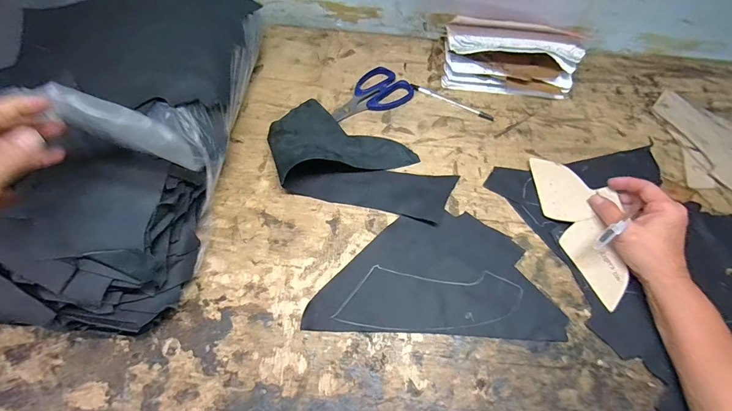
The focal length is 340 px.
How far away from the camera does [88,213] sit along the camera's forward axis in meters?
0.315

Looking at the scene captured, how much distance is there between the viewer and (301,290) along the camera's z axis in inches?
14.72

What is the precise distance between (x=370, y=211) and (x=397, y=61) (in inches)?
11.60

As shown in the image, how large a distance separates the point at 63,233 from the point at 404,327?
33.1cm

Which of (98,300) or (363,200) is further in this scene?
(363,200)

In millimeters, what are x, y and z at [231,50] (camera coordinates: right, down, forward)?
(-168, -193, 428)

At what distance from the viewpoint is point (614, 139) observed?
0.499 meters

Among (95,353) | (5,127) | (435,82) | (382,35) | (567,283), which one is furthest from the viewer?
(382,35)

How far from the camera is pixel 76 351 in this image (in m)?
0.333

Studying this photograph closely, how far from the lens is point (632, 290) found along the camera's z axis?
381mm

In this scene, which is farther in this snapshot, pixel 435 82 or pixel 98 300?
pixel 435 82

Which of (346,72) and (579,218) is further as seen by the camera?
(346,72)

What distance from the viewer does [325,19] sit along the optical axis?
623 millimetres

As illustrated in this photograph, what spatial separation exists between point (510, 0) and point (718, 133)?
1.208 feet

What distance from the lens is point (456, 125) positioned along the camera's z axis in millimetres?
505

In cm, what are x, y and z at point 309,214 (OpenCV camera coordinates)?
(-6.9, 1.2, 42.1)

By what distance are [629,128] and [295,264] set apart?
52.2 centimetres

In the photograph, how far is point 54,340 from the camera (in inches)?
13.20

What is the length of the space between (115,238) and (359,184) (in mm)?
262

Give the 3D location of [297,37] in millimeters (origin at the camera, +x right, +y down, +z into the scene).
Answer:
(-119, -293, 597)

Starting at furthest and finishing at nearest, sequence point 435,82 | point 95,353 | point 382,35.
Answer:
point 382,35 > point 435,82 > point 95,353

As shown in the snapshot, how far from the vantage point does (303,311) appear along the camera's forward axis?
36.3cm

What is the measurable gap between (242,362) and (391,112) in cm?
37.8
